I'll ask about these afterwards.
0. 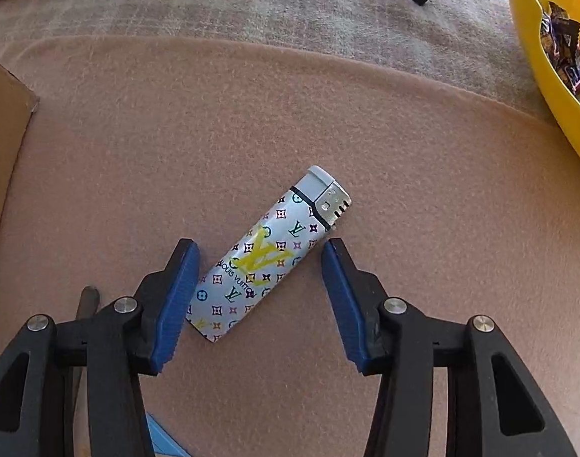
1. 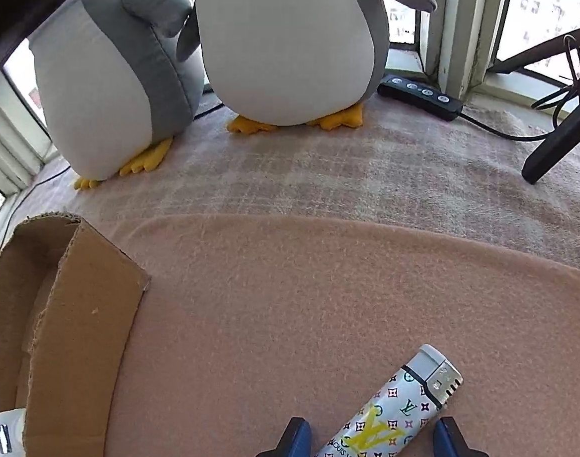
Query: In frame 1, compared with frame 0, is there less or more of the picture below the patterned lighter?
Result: Less
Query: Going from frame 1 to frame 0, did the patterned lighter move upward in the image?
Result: Yes
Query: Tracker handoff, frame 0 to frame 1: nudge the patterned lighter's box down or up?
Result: Down
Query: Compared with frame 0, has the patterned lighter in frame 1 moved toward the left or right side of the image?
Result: Right
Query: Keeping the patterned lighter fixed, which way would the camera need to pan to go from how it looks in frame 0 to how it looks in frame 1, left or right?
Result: Left
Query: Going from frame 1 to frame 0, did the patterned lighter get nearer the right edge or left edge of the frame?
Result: Left edge
